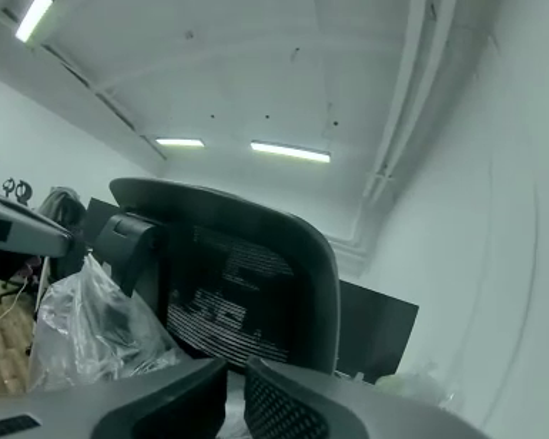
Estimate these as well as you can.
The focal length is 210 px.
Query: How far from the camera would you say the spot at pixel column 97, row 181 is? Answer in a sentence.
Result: Measured from the camera, the spot at pixel column 97, row 181 is 3582 millimeters away.
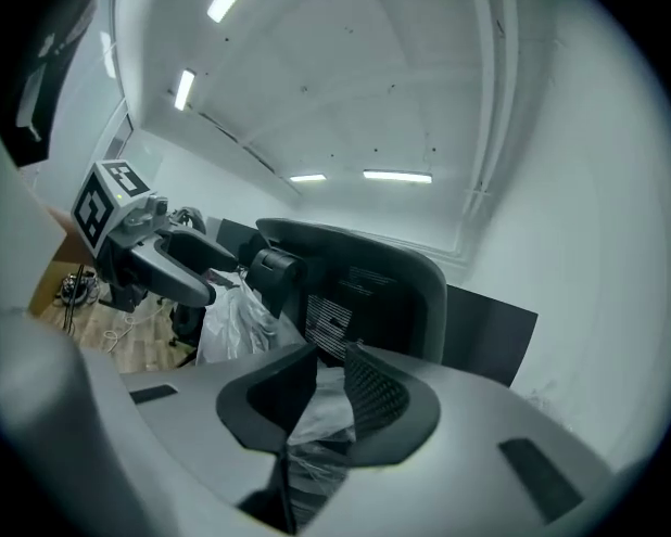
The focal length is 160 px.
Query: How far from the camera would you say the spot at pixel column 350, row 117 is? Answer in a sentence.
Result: Measured from the camera, the spot at pixel column 350, row 117 is 2024 millimeters away.
